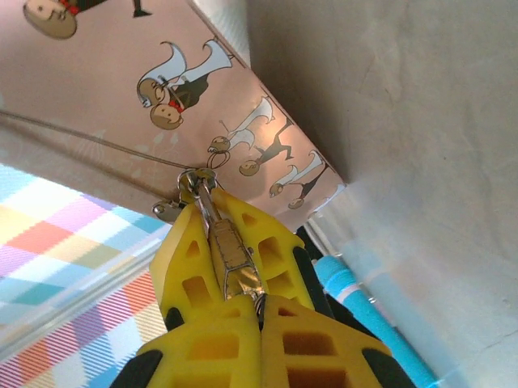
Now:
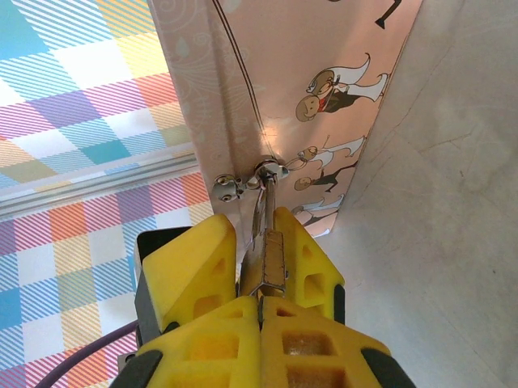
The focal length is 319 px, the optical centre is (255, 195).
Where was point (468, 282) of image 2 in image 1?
[438, 181]
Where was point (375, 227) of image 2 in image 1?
[371, 178]
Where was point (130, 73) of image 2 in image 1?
hidden
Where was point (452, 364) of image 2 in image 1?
[473, 270]
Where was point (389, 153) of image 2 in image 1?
[346, 106]
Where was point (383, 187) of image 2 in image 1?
[357, 138]
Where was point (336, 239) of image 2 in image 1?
[357, 211]
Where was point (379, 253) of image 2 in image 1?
[384, 201]
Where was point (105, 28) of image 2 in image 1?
hidden
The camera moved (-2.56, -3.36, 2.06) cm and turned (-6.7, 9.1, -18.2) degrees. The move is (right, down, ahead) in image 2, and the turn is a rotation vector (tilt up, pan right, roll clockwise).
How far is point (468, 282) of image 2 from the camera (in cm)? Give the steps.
Same point in image 1: (438, 181)
Lens distortion: small
With the camera's turn undone = (438, 181) rotated by (6.7, -9.1, 18.2) degrees = (378, 193)
Parallax in x = 378 - 468 = -90 px
Pixels from centre = 378 - 255 = 123 px
Depth = (focal length × move right - pixels from centre × move ahead) / parallax = (319 × (-2.56) - 123 × 2.06) / (-90) = (-816.64 - 253.38) / (-90) = -1070.02 / (-90) = 11.9 cm
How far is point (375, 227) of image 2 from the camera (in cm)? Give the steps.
Same point in image 1: (371, 178)
Lens distortion: small
With the camera's turn undone = (371, 178) rotated by (6.7, -9.1, 18.2) degrees = (323, 170)
Parallax in y = 170 - 227 = -57 px
Pixels from centre = 170 - 195 = -25 px
Depth = (focal length × move down - pixels from centre × move ahead) / parallax = (319 × (-3.36) - (-25) × 2.06) / (-57) = (-1071.84 - (-51.5)) / (-57) = -1020.34 / (-57) = 17.9 cm
